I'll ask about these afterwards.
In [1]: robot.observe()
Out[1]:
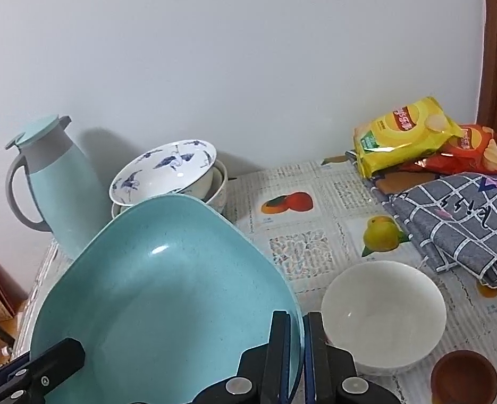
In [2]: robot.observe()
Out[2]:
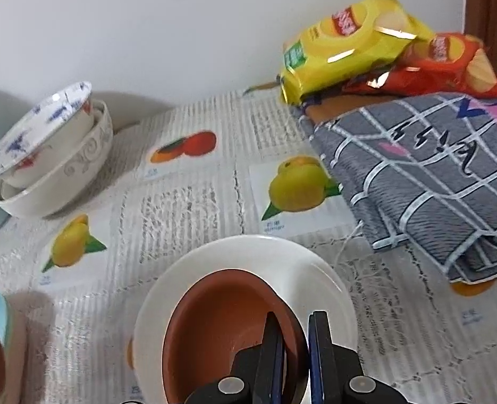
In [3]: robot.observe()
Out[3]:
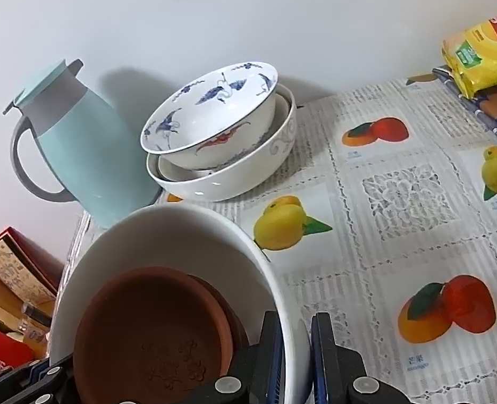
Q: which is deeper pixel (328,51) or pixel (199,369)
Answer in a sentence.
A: Looking at pixel (328,51) and pixel (199,369), the one further back is pixel (328,51).
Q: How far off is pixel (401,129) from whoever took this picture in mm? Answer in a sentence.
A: The camera sees pixel (401,129) at a depth of 361 millimetres.
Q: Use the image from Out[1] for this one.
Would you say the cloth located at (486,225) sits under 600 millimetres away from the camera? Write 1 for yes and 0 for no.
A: 1
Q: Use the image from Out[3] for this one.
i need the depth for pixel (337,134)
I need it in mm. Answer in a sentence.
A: Looking through the camera, pixel (337,134) is about 397 millimetres away.
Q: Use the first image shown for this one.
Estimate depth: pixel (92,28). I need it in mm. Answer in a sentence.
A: The estimated depth of pixel (92,28) from the camera is 448 millimetres.
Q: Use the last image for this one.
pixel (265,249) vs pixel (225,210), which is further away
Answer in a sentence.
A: Comparing pixel (265,249) with pixel (225,210), the object at greater depth is pixel (225,210).
